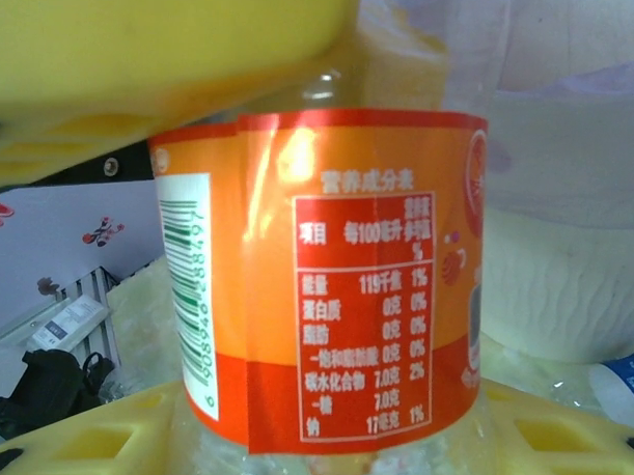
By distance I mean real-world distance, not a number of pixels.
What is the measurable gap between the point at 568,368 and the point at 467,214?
0.41 metres

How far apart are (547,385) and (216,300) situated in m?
0.42

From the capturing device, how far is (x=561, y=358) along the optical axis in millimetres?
378

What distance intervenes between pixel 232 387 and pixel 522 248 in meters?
0.25

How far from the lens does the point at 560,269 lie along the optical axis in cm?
26.6

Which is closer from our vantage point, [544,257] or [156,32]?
[156,32]

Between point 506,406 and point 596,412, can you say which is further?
point 596,412

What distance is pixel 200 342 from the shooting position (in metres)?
0.06

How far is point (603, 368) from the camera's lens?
33.1cm

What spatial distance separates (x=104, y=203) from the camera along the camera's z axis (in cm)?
67.7

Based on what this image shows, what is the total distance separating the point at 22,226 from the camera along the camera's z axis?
632 mm

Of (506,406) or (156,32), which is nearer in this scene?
(156,32)

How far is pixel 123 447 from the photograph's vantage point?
64 millimetres

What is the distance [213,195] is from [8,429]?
1.577ft

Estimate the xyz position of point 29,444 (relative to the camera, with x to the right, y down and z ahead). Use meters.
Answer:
(-0.047, 0.034, 0.065)

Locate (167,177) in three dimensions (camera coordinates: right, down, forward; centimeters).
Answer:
(-2.3, -0.9, 6.2)

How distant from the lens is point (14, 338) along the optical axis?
67.3cm
